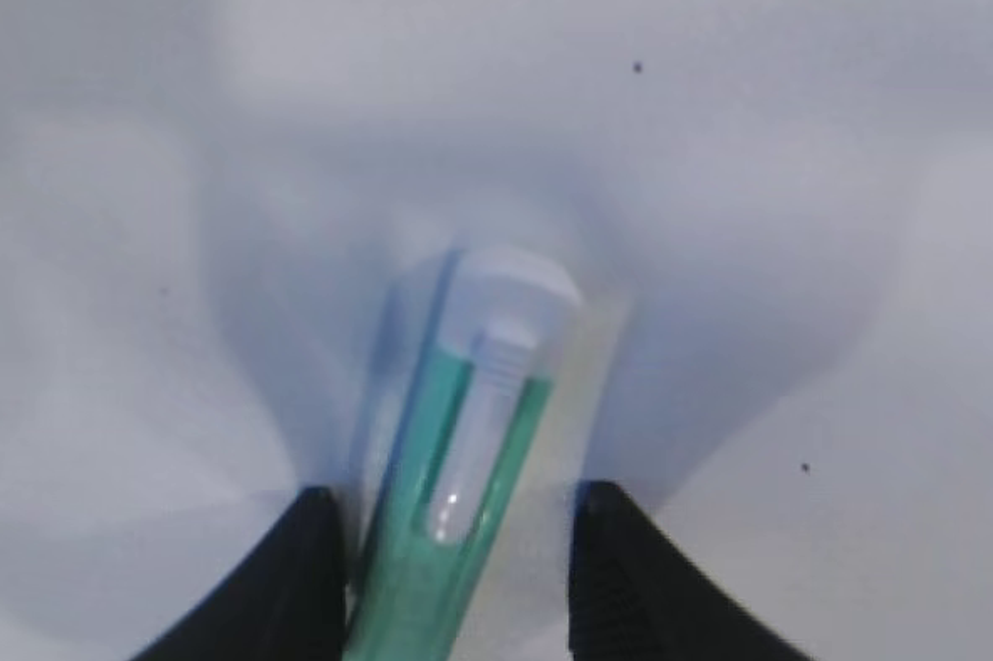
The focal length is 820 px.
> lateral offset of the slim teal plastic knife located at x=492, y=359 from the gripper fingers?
Probably 4mm to the right.
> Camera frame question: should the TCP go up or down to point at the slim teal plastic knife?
Should be up.
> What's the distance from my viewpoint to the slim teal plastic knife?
94mm from the camera.
